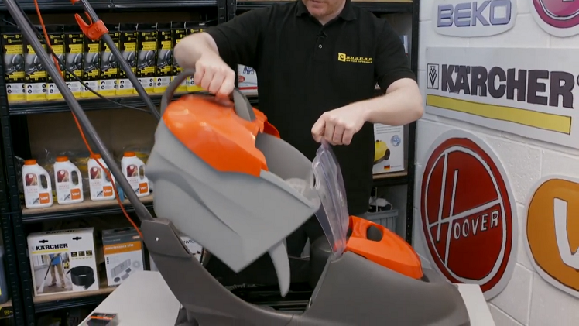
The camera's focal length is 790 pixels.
Work out how far the point at [326, 216] is from the white plastic bottle with orange label at [36, 186]. Give it in metres.
=> Roughly 1.5 metres in a straight line.
Judging by depth only, is the clear plastic lid at [331, 197] nearer to the viewer than the white plastic bottle with orange label at [36, 186]?
=> Yes.
Work out how far the clear plastic lid at [331, 197] is from the packaged product box at [34, 73]. Give it in metres.
=> Straight line: 1.5 metres.
Work out how far the packaged product box at [34, 73] is from the camera's viewpoint. Give it in metres.
=> Close to 2.9 metres.
